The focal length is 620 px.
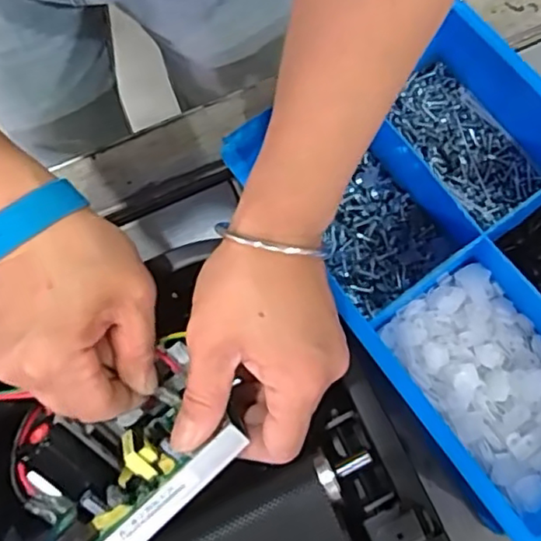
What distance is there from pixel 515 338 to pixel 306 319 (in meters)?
0.156

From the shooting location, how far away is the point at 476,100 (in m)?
0.444

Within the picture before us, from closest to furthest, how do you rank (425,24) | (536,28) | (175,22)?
(425,24)
(536,28)
(175,22)

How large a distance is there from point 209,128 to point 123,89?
0.979ft

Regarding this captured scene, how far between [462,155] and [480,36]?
0.277ft

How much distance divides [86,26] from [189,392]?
0.403 metres

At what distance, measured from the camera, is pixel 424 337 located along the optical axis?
38.4 cm

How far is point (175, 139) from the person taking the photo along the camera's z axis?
491mm

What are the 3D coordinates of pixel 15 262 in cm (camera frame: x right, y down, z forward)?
(-12.1, -0.5, 31.3)

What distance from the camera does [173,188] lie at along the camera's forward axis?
48.2cm

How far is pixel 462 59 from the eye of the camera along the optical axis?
1.405ft

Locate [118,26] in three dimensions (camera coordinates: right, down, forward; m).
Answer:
(-0.159, -0.257, 0.649)

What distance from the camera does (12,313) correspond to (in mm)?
311

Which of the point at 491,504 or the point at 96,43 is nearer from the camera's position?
the point at 491,504

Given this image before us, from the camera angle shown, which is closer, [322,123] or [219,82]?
[322,123]

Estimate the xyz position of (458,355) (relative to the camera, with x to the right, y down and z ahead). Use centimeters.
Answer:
(11.8, 5.3, 38.3)

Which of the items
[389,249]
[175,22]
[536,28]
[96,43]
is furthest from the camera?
[96,43]

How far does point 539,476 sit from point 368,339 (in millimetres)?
128

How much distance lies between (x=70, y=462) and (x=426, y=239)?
25.9cm

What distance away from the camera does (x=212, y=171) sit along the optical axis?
48.1 centimetres

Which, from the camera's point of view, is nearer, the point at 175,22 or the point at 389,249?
the point at 389,249

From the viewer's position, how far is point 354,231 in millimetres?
437

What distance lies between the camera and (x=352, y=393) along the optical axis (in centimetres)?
35.9
